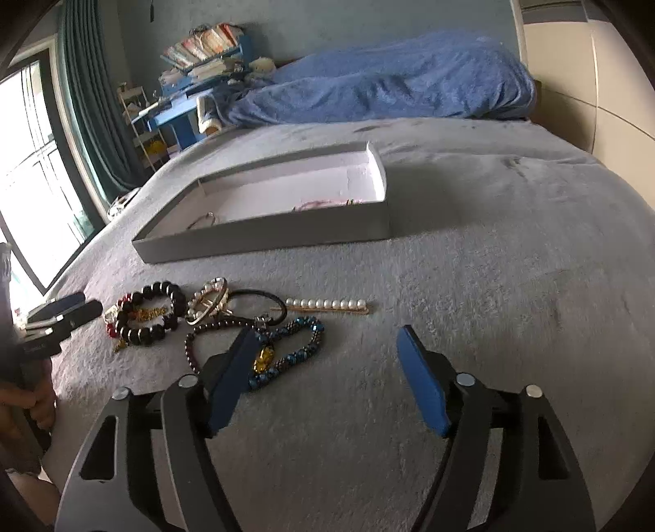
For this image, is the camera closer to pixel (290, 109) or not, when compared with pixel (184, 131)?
Yes
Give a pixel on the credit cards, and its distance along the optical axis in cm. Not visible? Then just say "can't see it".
can't see it
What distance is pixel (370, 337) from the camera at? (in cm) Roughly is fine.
The distance between the camera and pixel (370, 337) comes out to 14 cm.
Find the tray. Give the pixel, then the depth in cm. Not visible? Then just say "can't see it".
(266, 240), 22 cm
